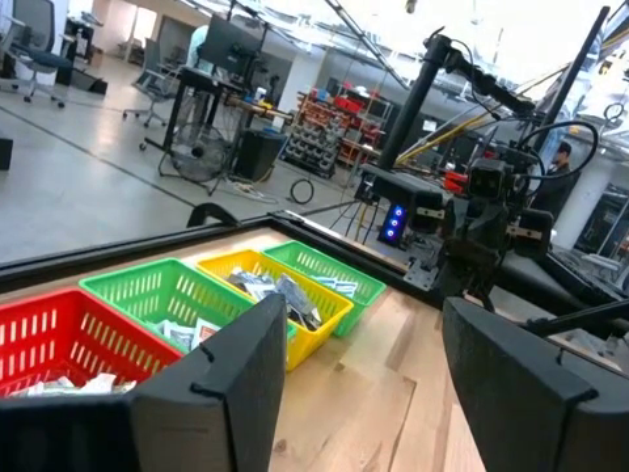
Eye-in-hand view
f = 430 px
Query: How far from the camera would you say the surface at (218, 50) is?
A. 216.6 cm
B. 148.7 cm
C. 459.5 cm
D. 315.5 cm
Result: D
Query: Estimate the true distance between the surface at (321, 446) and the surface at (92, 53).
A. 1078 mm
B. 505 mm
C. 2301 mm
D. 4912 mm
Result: D
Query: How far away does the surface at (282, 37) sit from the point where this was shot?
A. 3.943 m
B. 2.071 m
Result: A
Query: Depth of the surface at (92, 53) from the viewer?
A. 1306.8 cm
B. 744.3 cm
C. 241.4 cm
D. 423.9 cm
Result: D
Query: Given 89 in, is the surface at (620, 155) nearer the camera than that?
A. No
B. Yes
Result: A
